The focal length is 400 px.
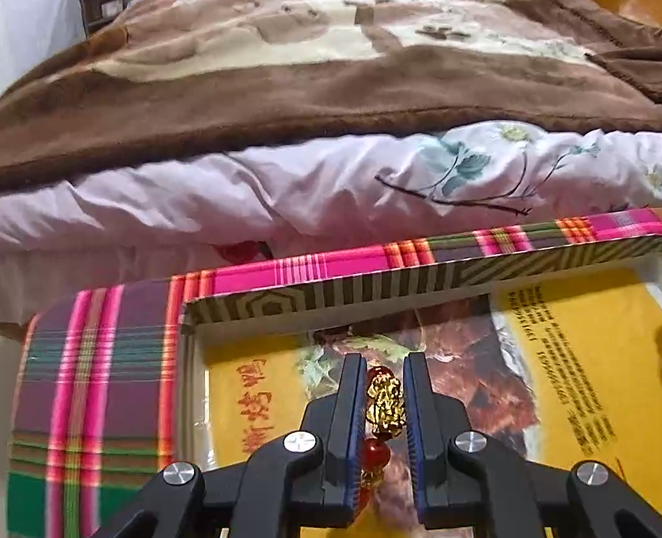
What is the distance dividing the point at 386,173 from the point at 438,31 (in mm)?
635

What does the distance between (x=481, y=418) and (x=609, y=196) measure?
43.6cm

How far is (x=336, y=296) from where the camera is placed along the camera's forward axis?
205mm

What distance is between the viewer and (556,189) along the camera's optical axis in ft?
1.394

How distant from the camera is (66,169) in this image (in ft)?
1.274

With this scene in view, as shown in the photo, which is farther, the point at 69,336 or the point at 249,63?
the point at 249,63

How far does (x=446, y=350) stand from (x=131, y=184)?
1.204 ft

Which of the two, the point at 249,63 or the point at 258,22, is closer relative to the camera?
the point at 249,63

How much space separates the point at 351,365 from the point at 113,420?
0.156 metres

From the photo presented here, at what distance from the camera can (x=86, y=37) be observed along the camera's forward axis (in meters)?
1.618

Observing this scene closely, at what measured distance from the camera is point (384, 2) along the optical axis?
1.034 meters

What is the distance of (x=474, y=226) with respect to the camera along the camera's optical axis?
0.432m

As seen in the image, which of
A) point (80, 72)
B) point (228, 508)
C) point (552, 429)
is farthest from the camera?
point (80, 72)

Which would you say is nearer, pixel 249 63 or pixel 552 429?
pixel 552 429

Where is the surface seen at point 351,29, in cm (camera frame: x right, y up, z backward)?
(2.9, 51.7, -74.9)

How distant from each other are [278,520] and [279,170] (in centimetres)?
38.1

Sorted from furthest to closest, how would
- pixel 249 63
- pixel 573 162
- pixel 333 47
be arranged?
pixel 333 47 > pixel 249 63 > pixel 573 162

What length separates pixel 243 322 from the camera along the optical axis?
0.207 meters

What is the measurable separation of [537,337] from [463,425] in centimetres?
14.9

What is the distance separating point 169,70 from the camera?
0.568m

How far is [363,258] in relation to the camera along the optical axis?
254 millimetres

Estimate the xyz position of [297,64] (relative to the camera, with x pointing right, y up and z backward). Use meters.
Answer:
(-0.065, 0.337, -0.597)

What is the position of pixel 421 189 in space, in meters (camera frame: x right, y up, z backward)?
(0.097, 0.085, -0.414)
